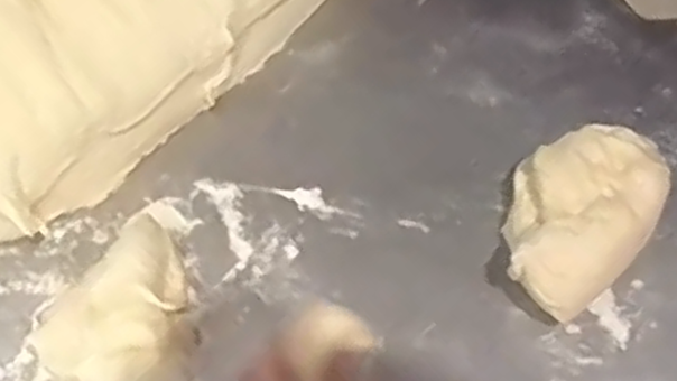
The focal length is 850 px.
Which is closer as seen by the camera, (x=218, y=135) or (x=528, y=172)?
(x=528, y=172)

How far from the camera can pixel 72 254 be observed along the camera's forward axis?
2.221 ft

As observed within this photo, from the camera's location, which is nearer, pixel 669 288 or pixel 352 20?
pixel 669 288

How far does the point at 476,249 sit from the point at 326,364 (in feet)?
0.588

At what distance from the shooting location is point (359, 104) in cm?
69.7

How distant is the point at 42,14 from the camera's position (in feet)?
2.143

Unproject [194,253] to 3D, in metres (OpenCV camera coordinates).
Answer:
(-0.110, 0.049, 0.665)

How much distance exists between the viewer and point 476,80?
70.1 cm

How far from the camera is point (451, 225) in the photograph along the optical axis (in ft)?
2.137

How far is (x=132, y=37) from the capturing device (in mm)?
660

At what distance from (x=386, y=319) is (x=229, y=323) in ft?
0.382

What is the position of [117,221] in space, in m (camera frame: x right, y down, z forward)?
(-0.173, 0.025, 0.687)

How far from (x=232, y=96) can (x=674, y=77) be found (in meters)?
0.367

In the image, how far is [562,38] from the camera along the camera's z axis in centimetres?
70.9

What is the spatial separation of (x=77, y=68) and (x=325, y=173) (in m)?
0.199

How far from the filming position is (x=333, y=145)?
2.256 feet

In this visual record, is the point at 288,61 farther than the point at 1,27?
Yes

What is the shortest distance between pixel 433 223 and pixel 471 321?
0.083 m

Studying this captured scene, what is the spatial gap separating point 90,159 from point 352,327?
0.971 ft

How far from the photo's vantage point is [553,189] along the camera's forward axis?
0.586 m

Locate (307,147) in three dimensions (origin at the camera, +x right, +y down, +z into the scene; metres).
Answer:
(-0.024, -0.035, 0.693)
